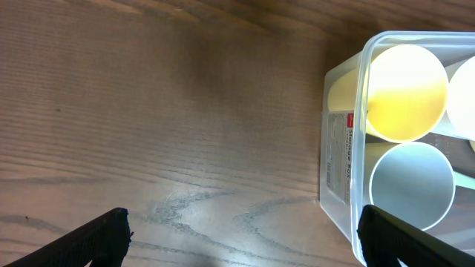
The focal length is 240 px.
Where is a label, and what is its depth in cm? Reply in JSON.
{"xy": [338, 130], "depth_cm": 22.5}
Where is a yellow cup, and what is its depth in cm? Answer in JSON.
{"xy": [408, 84], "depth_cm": 21.7}
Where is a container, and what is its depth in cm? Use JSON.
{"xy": [450, 45], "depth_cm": 19.0}
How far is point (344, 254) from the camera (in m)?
0.294
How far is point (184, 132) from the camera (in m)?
0.266
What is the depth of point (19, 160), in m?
0.253
